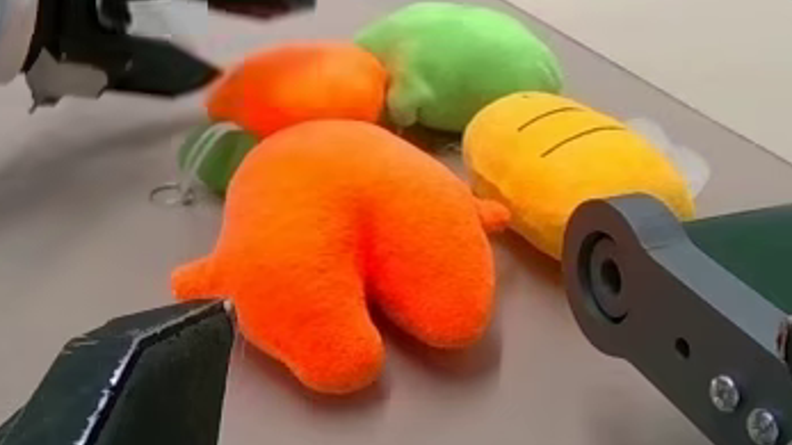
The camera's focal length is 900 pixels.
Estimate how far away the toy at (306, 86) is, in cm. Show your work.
Real span ≈ 8.1 cm
Edge pixels: (205, 99), (388, 77)
Span in pixels = √((388 - 205)² + (99 - 77)²) = 184 px
Depth = focal length × real span / span in pixels = 900 × 8.1 / 184 = 39.6 cm
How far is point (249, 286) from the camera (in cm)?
26.6
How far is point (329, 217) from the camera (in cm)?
27.6
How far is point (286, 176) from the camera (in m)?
0.28
